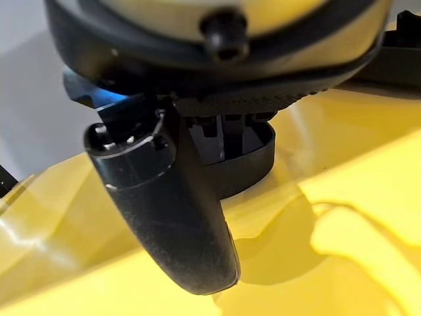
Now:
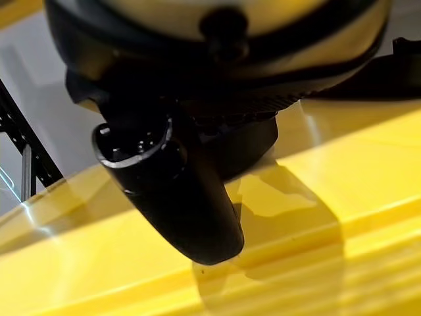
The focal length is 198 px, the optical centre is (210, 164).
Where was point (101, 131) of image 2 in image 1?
on the gripper
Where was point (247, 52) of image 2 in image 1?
on the gripper
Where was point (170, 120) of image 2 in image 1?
on the gripper
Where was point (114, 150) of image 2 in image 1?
on the gripper
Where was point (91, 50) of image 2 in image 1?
on the gripper
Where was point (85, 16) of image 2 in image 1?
on the gripper
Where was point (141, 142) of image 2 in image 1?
on the gripper
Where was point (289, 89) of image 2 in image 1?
on the gripper
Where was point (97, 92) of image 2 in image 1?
on the gripper
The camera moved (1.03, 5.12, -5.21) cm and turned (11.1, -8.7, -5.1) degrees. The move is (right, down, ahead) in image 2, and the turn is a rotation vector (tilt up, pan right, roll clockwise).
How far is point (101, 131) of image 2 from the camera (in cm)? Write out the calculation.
Match in image 1: it moves with the camera, so can't triangulate
Depth by eye ≈ 5.6 cm
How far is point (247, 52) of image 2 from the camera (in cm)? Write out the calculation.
Match in image 1: it moves with the camera, so can't triangulate
Depth by eye ≈ 4.5 cm
